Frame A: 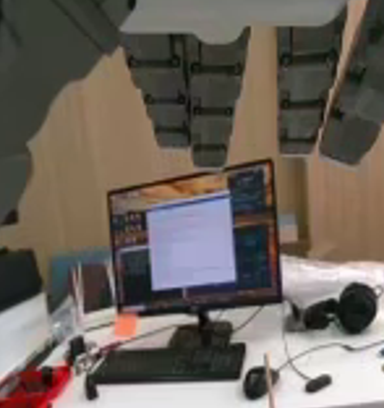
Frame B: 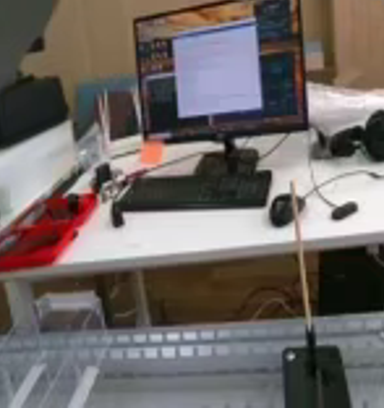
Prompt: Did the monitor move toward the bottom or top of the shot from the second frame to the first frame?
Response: bottom

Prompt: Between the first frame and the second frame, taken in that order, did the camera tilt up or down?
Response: down

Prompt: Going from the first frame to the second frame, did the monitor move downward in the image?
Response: no

